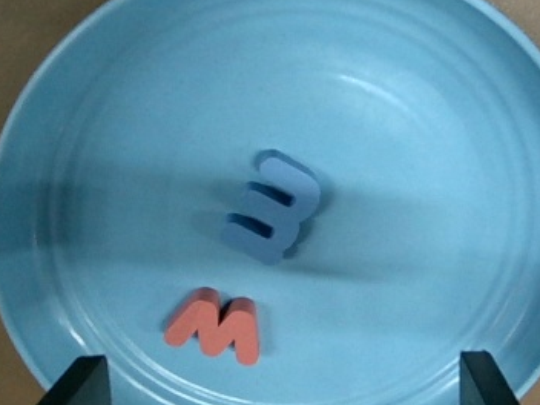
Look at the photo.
To grasp the blue plate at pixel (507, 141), the jaws have to slide right.
The remaining forward travel before the fingers are even with the blue plate is 0.045 metres.
In the end effector frame, the vertical misalignment between the approach axis and the blue plate is 0.056 metres up.
